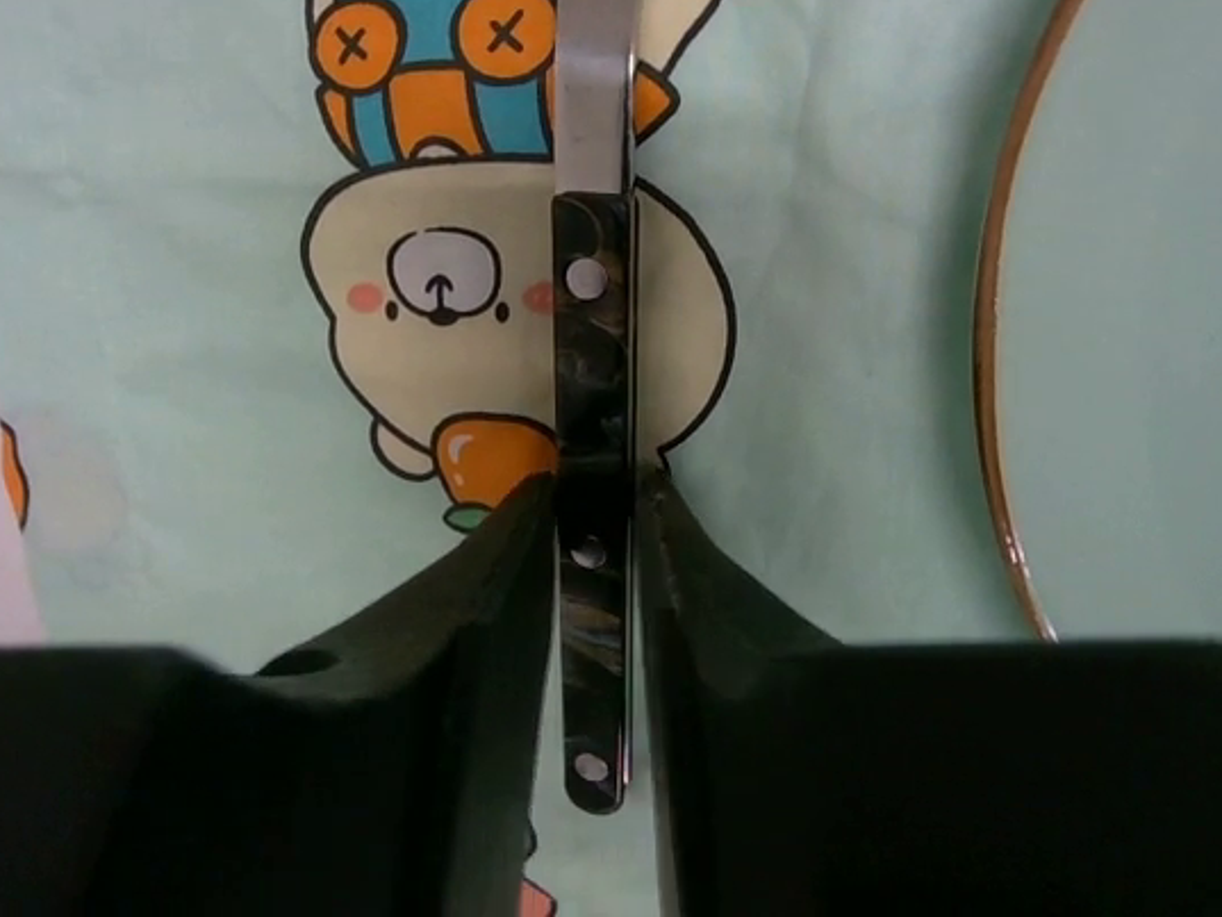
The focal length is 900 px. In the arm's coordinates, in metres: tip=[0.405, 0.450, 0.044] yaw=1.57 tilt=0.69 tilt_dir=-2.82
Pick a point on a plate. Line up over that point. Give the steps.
Plate: at (1166, 278)
Going straight down, the gripper lands at: (596, 493)
Error right in the picture: about 0.080 m
Error up in the picture: about 0.037 m
Picture right, in the arm's axes = (cos(yaw), sin(yaw)) = (cos(1.57), sin(1.57)) = (0.001, 1.000)
Picture up, in the arm's axes = (-sin(yaw), cos(yaw)) = (-1.000, 0.001)
Move = error right * picture right + error up * picture up = 0.080 * (0.001, 1.000) + 0.037 * (-1.000, 0.001) = (-0.037, 0.080) m
New position = tip + move = (0.405, 0.450) + (-0.037, 0.080) = (0.368, 0.530) m
Distance to move = sqrt((-0.037)^2 + 0.080^2) = 0.088 m
Already lined up (within 0.02 m)? 0.088 >= 0.02, so no
